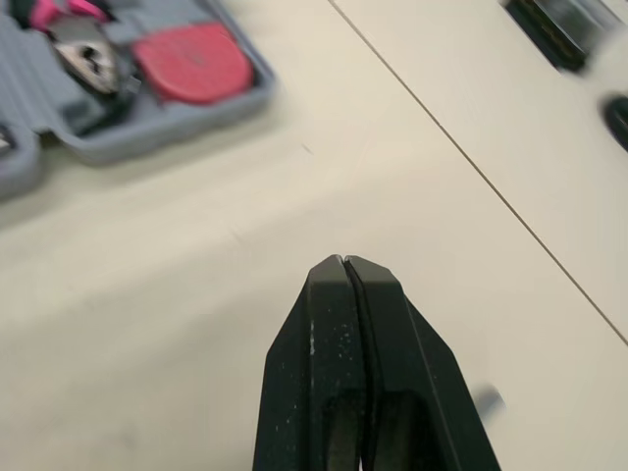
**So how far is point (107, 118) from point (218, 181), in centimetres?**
6.2

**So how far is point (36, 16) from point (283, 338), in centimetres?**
23.2

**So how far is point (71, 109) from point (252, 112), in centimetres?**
8.9

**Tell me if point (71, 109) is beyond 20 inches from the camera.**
No

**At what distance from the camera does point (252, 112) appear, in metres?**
0.216

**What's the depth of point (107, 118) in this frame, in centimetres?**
19.0

